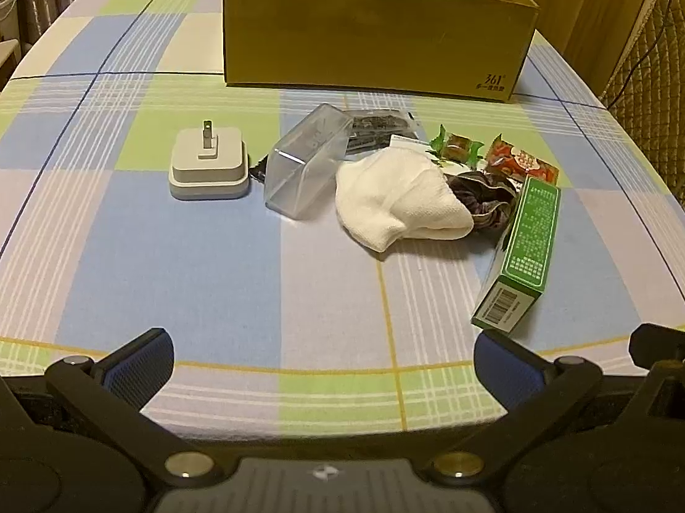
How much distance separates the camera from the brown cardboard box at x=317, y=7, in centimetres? It's 41.6 cm away.
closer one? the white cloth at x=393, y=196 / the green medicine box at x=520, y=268 Looks like the green medicine box.
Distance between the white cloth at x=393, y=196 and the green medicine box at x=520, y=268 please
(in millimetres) approx 104 mm
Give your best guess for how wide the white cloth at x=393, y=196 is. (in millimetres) Looks like 86 mm.
